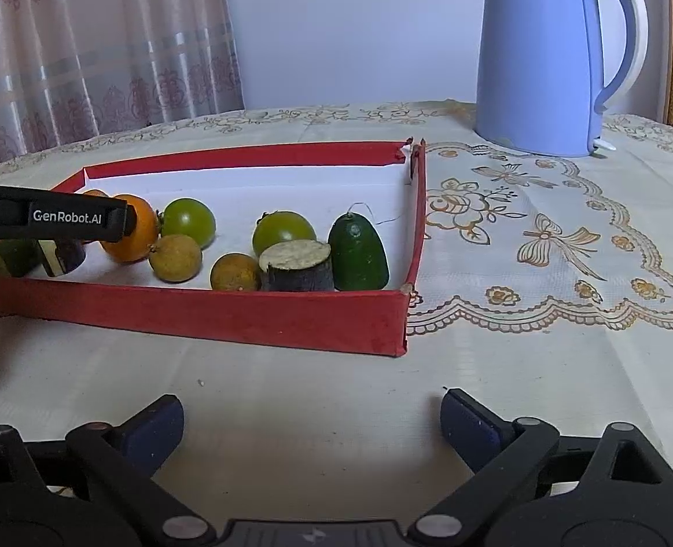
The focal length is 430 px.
Question: what depth is the spot at pixel column 234, row 55 at
[metres] Roughly is fine.
Answer: 1.26 m

Question: i need the depth for the spot at pixel column 627, row 439
[metres] Roughly is fine.
Answer: 0.07 m

Question: What is the distance between the camera and the spot at pixel column 250, row 2? [metres] Roughly is fine.
Answer: 1.13 m

Question: Would the spot at pixel column 638, row 128 be more than 1 m from the camera in this shot?
Answer: no

